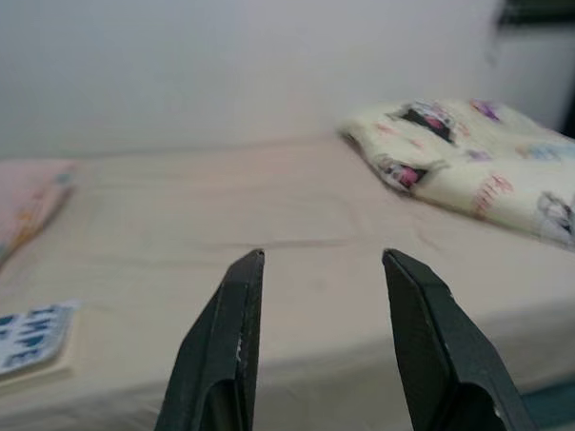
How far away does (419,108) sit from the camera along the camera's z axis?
120.9cm

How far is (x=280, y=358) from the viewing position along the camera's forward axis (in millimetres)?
541

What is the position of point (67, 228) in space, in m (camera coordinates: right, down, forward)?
(-0.476, 0.029, 0.825)

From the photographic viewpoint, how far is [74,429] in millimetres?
494

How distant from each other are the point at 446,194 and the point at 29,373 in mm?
808

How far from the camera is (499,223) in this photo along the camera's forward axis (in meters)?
0.806

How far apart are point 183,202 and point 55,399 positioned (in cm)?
50.1

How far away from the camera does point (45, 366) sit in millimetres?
512

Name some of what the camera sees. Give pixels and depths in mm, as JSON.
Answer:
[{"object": "soft patterned blanket", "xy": [468, 162], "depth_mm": 856}]

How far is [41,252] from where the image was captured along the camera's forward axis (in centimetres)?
76.4

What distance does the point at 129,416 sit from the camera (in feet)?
1.666

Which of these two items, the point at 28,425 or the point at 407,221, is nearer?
the point at 28,425

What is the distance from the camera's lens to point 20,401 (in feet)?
1.580

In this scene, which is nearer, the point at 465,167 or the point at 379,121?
the point at 465,167

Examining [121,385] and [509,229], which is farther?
[509,229]

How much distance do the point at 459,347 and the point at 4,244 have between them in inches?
34.59

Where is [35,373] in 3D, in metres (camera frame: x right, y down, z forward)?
(-0.332, 0.208, 0.504)

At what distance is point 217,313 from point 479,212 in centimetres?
85.4
